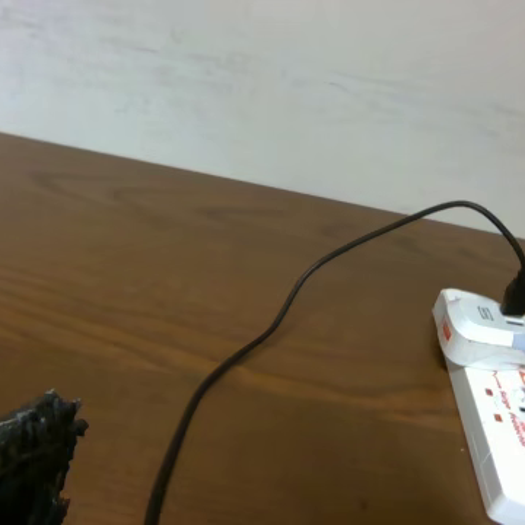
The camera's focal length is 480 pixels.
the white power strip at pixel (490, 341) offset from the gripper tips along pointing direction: 20.3 cm
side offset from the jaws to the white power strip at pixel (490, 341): right: 13.3 cm
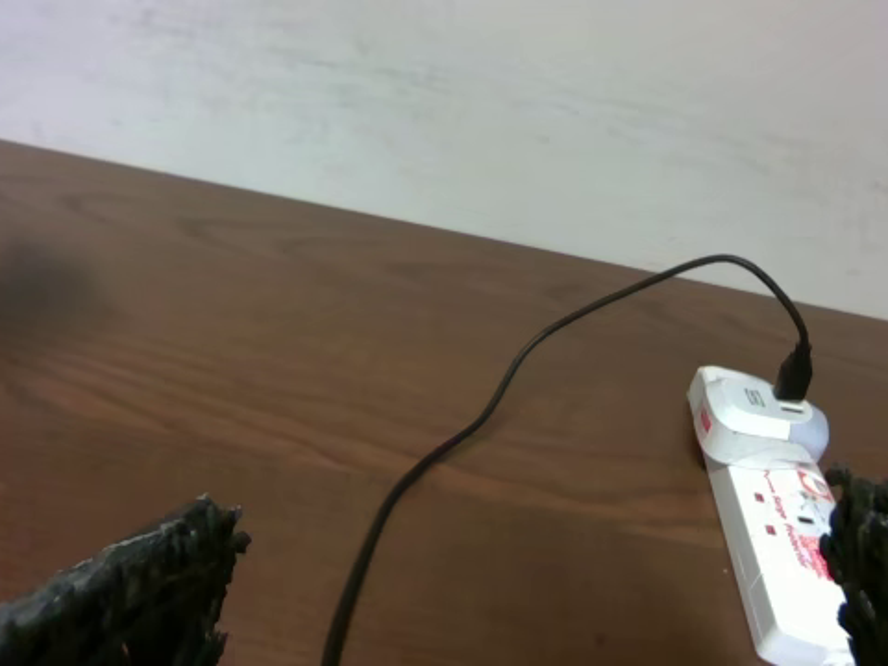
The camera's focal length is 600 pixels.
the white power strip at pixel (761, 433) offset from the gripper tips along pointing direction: 20.3 cm
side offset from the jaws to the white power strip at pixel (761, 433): right: 13.3 cm
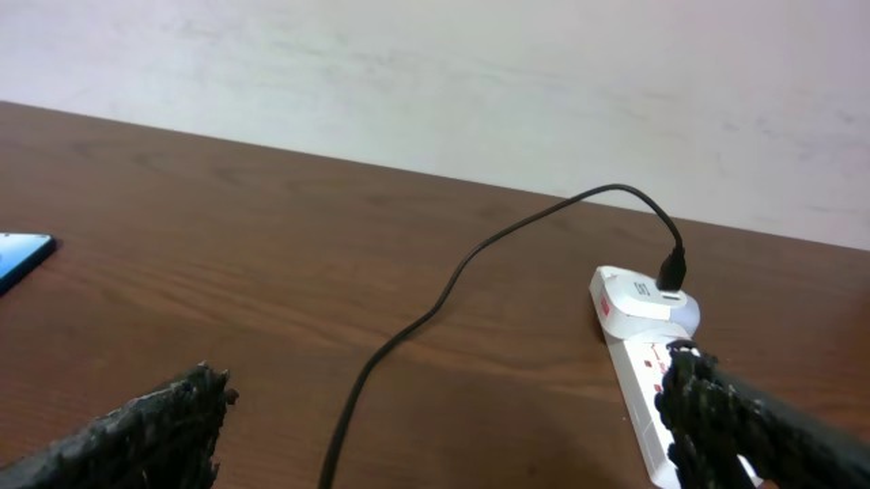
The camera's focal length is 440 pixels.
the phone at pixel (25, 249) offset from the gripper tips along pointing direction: 24.9 cm
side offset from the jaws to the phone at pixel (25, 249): left: 33.5 cm
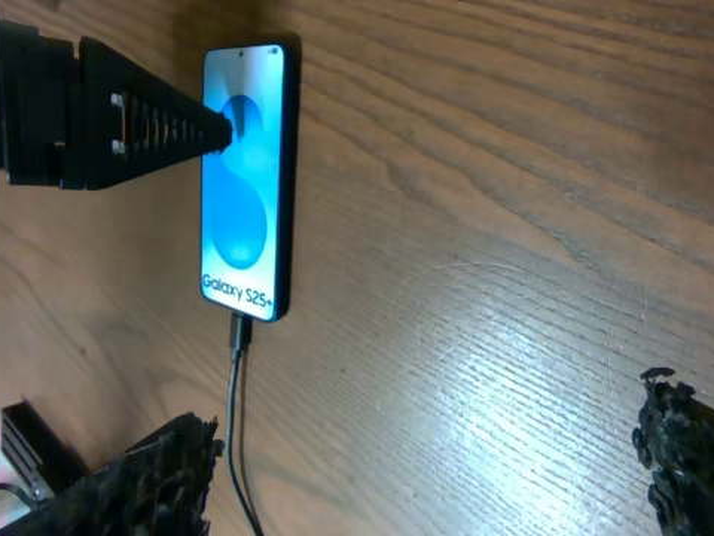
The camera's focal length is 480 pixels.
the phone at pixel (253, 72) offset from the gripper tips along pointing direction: 21.3 cm
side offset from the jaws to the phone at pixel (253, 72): left: 8.6 cm
